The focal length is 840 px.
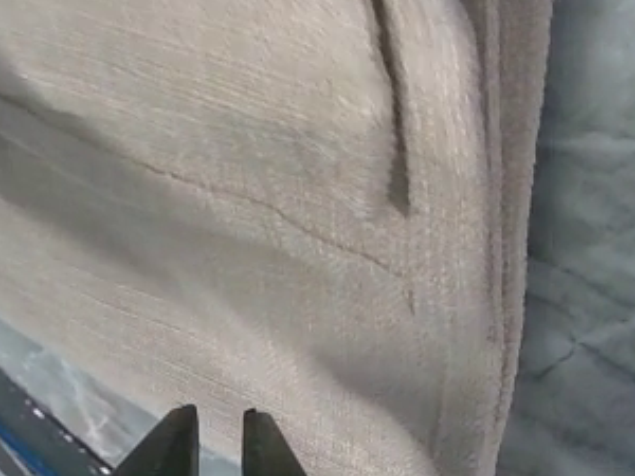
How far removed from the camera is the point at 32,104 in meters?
0.165

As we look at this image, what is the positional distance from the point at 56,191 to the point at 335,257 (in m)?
0.079

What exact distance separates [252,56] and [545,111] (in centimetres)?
4.2

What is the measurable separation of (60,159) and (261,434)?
82 mm

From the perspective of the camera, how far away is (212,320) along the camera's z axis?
0.178 metres

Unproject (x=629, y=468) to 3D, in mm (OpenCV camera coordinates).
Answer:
(49, 36, 132)

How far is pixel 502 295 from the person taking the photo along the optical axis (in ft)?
0.390

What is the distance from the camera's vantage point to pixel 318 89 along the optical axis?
0.389 feet

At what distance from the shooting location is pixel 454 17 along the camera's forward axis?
0.096 m

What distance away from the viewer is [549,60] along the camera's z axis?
0.103 meters

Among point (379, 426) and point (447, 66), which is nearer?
point (447, 66)

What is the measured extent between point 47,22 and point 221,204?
44 millimetres

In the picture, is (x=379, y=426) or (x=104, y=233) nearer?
(x=379, y=426)

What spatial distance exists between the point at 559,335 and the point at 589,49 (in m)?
0.045

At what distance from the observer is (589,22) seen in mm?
97

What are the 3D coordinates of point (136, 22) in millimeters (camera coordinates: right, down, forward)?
(-29, -34, 134)

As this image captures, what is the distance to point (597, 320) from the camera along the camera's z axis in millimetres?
120

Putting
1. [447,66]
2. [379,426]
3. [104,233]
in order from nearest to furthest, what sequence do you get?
1. [447,66]
2. [379,426]
3. [104,233]

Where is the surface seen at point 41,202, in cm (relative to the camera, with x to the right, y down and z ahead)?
(-6.5, -0.8, 19.3)

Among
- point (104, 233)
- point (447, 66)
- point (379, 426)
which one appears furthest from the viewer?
point (104, 233)

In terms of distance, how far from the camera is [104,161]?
0.164 meters

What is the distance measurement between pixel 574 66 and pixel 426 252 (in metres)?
0.034

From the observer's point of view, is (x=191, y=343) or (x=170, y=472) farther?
(x=191, y=343)
